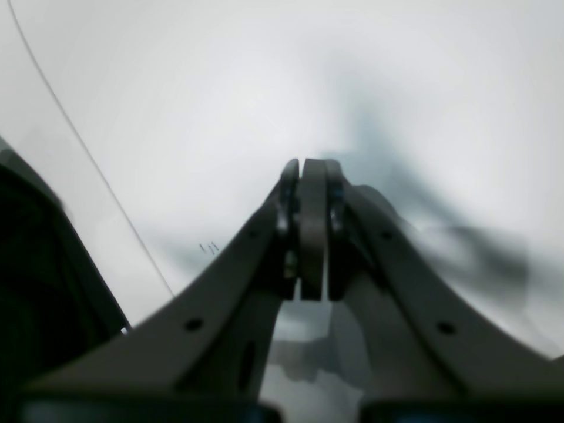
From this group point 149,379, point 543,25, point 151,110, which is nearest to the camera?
point 149,379

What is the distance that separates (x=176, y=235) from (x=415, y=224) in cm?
12.0

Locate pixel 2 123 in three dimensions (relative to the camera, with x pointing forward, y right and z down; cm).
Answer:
(19.3, -15.2, -4.8)

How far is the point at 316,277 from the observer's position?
9.3cm

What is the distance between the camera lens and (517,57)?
0.128 metres

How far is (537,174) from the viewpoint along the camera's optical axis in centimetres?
13.0

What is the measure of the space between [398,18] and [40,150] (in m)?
0.196

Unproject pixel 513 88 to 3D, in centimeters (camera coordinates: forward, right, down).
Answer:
(12.9, 10.1, -5.4)

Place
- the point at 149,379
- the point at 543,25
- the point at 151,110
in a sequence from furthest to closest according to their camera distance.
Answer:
the point at 151,110, the point at 543,25, the point at 149,379

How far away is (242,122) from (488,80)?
114 mm

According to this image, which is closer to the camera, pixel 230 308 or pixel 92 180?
pixel 230 308

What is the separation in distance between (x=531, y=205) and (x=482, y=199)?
0.021 metres

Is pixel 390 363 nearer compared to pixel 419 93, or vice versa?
pixel 390 363

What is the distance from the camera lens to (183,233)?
17.3 centimetres

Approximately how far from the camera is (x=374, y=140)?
5.78 inches

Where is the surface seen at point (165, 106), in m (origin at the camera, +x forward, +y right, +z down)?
(0.169, -0.057, -0.053)

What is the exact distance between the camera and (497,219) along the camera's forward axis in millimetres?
135

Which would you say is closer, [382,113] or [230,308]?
[230,308]

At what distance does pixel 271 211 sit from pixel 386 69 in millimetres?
95

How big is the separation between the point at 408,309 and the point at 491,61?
5.07 inches

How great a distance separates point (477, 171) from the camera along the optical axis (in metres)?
0.136

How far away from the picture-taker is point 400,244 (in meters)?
0.079

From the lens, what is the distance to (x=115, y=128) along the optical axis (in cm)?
17.6
